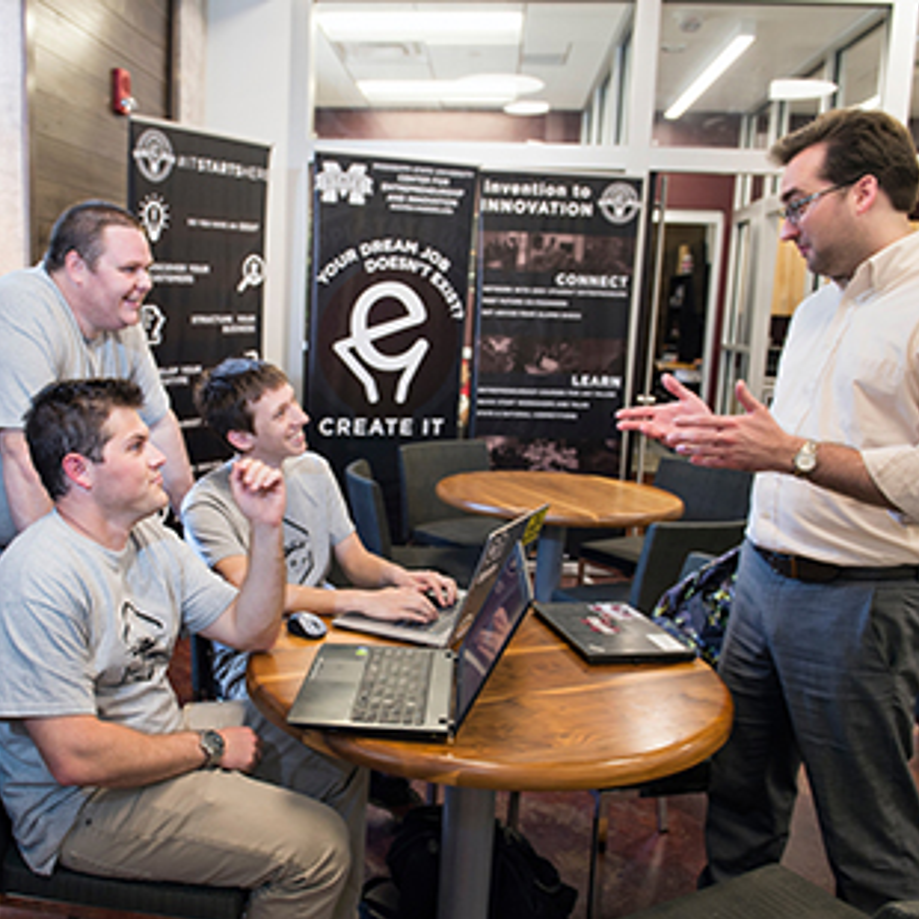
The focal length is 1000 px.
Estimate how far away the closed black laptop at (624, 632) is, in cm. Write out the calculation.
Opposite edges: (534, 606), (694, 657)
True span ≈ 32.4 cm
Apparent span = √((694 − 534)² + (657 − 606)²) = 168 px
Depth = focal length × true span ÷ apparent span = 1000 × 32.4 ÷ 168 = 192.9 cm
